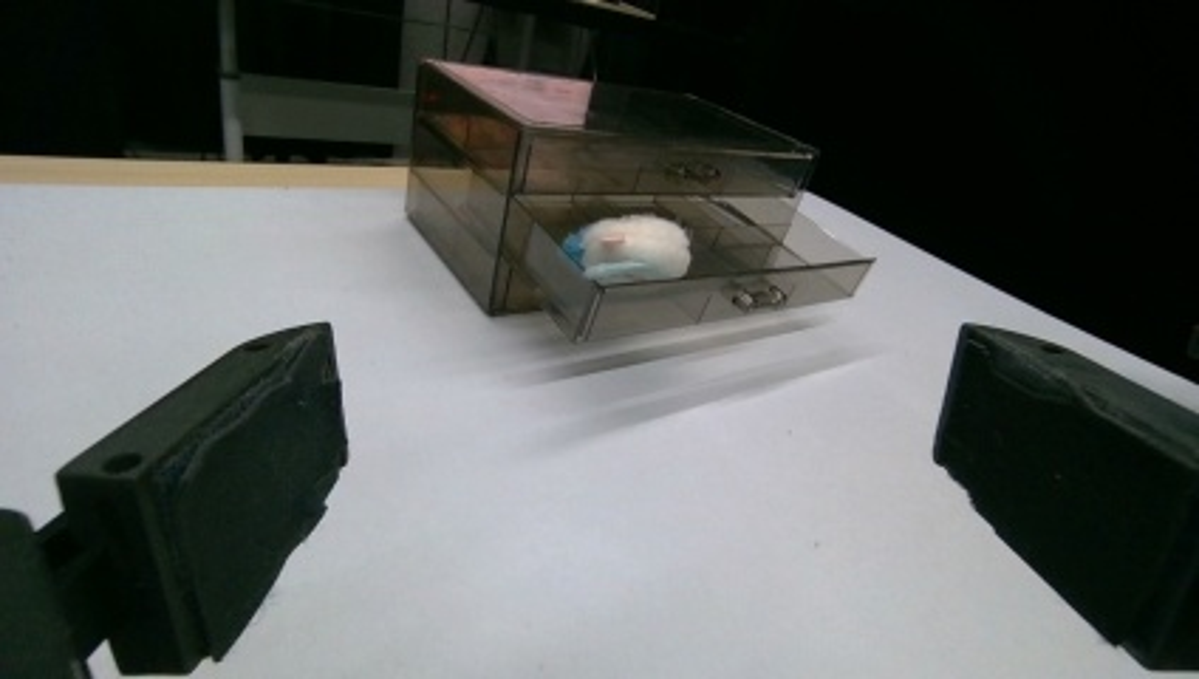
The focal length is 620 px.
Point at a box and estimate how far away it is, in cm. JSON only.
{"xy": [547, 151], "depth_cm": 29.8}
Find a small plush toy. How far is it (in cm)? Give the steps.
Location: (632, 247)
Edges: (566, 248), (688, 248)
Size in pixels = 688 − 566 = 122 px
Physical size ≈ 5.8 cm
Distance = focal length × physical size ÷ size in pixels = 620 × 5.8 ÷ 122 = 29.5 cm
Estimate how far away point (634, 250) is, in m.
0.276
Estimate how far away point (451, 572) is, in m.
0.198
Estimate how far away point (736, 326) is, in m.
0.401
